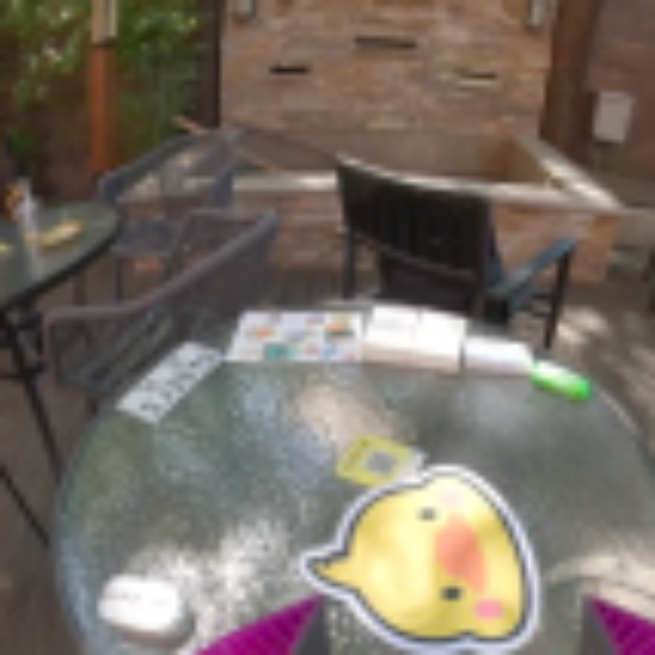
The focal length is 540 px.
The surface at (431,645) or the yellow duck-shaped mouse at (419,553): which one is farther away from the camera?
yellow duck-shaped mouse at (419,553)
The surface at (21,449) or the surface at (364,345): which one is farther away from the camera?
surface at (21,449)
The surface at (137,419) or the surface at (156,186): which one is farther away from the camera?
surface at (156,186)
